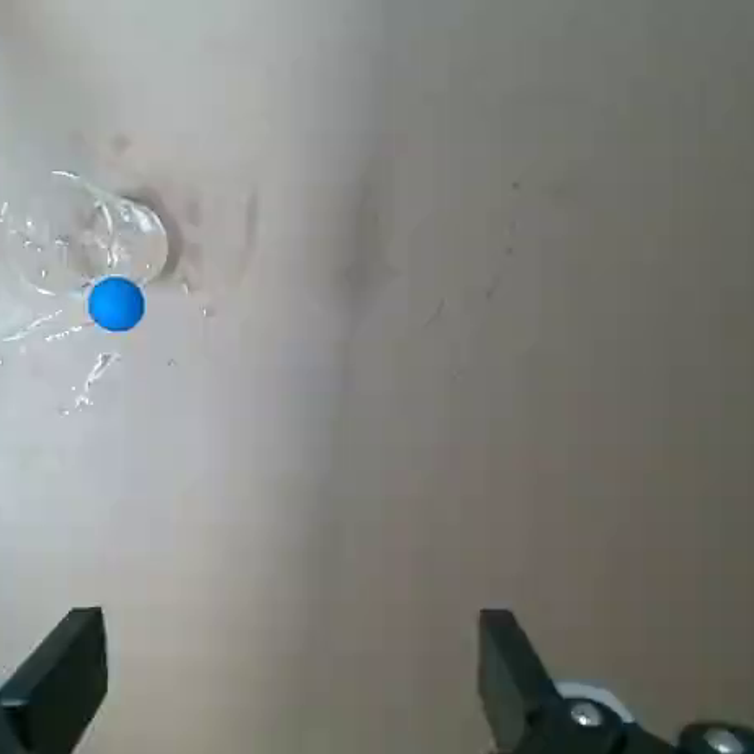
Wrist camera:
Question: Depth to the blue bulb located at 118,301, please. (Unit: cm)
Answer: 39.6 centimetres

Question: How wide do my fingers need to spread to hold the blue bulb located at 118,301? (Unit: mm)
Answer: 34 millimetres

